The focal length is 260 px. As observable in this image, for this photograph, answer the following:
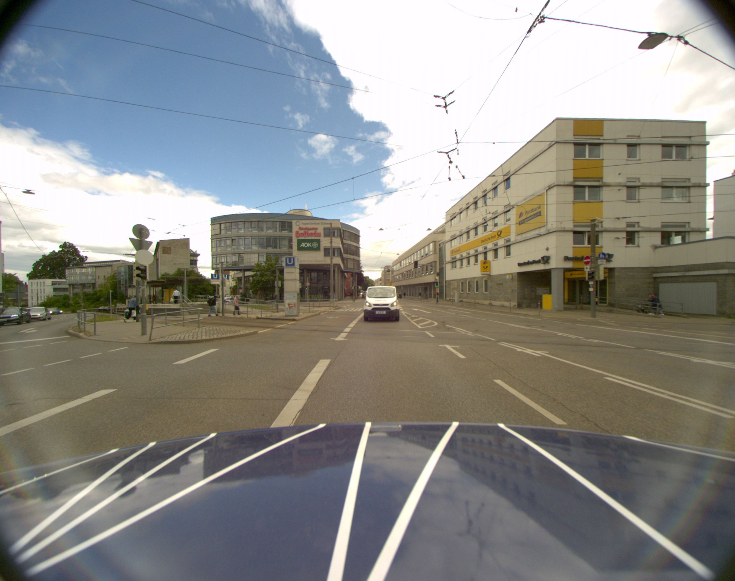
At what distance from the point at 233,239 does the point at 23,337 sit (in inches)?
1767

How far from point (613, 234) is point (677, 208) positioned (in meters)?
5.71

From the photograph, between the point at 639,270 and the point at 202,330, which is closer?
the point at 202,330

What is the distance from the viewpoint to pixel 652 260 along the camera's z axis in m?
20.4

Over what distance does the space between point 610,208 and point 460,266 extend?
19117 millimetres

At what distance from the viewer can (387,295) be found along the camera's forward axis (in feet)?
53.5

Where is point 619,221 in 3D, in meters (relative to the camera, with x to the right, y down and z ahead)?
(19.59, -5.63, 20.16)

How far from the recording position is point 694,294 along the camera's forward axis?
1804 cm

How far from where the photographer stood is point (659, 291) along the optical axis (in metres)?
20.2

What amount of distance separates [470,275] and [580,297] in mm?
12946

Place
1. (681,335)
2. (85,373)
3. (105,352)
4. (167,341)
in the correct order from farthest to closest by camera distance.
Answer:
(681,335) → (167,341) → (105,352) → (85,373)

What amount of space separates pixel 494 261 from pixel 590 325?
17.1 m

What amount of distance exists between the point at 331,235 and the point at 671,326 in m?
38.0

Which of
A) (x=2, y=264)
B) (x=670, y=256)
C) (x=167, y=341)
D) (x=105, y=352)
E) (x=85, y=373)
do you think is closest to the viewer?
(x=85, y=373)

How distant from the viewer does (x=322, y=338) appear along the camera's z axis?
9.38 m

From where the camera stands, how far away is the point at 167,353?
7.59 m

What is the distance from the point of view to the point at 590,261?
52.7ft

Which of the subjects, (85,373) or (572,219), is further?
(572,219)

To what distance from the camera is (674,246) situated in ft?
63.1

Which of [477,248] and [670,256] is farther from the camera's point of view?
[477,248]

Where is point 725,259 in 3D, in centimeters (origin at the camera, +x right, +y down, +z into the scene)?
(2287, -218, 1658)

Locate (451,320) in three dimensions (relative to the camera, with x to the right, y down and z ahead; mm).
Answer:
(4754, 1602, 14944)

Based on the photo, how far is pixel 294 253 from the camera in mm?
45245
